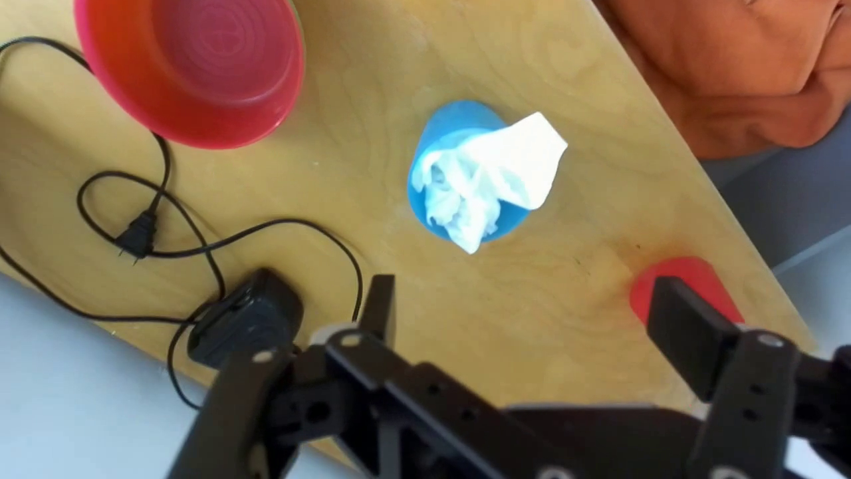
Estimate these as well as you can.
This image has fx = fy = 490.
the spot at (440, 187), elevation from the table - 80 mm.
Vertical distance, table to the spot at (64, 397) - 62 mm.
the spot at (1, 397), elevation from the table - 80 mm.
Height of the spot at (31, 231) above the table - 0 mm.
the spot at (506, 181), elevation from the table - 106 mm.
